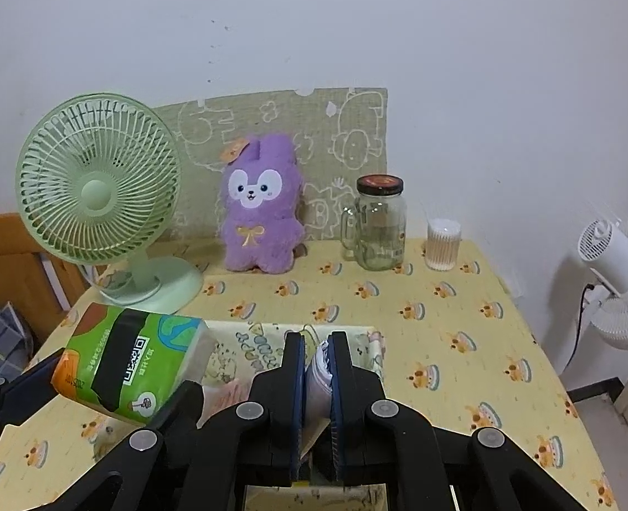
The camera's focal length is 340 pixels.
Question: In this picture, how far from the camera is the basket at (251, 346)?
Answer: 296 millimetres.

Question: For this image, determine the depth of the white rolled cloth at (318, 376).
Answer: 105 millimetres.

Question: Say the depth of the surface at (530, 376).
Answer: 318 millimetres.

